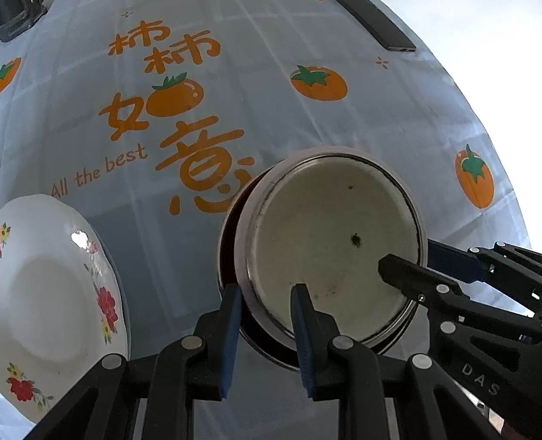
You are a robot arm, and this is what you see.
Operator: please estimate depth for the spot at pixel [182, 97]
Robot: 0.221 metres
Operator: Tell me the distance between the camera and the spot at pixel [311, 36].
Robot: 0.273 metres
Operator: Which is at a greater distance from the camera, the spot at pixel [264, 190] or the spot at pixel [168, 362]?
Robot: The spot at pixel [264, 190]
